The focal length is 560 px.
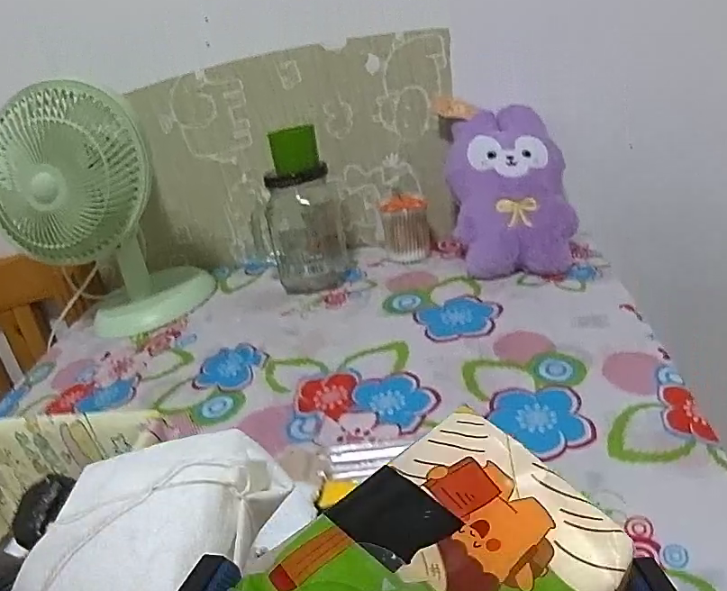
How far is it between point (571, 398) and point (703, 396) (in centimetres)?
58.8

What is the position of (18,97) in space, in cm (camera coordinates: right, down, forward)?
(-37.2, -23.4, 49.2)

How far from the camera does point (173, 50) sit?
0.676 m

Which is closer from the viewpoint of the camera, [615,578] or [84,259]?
[615,578]

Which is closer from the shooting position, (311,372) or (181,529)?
(181,529)

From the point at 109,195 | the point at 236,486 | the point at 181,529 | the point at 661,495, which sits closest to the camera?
the point at 181,529

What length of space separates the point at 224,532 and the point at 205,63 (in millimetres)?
689

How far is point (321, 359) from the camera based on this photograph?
0.498m

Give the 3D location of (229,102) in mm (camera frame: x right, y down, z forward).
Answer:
(-181, -264, 702)

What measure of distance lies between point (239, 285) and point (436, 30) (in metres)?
0.408

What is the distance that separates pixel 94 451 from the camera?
0.953 feet

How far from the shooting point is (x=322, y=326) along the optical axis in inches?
21.96

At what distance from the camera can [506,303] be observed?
0.541 metres

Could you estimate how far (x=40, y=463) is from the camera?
0.305m

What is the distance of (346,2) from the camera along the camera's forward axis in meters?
0.635

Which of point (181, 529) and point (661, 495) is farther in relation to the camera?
point (661, 495)

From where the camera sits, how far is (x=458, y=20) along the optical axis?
24.79 inches

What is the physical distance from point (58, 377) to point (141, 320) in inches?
4.91

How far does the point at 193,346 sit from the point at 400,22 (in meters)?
0.457

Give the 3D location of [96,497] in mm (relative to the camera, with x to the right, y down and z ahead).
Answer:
(-81, 55, 144)

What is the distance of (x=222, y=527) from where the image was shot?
0.134 metres

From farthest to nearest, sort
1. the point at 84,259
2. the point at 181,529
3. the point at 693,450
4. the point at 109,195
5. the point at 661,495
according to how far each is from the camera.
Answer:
1. the point at 84,259
2. the point at 109,195
3. the point at 693,450
4. the point at 661,495
5. the point at 181,529

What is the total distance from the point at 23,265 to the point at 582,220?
843mm
